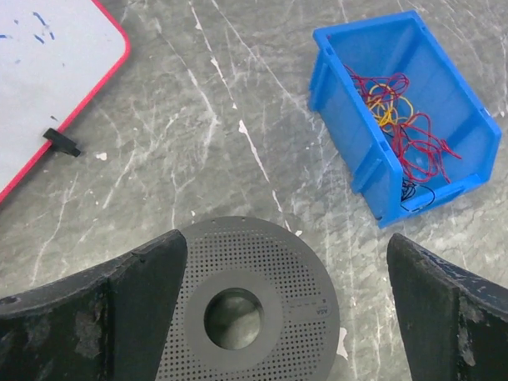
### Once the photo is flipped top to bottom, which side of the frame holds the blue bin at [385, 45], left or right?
right

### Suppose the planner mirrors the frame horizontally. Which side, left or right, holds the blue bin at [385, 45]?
left

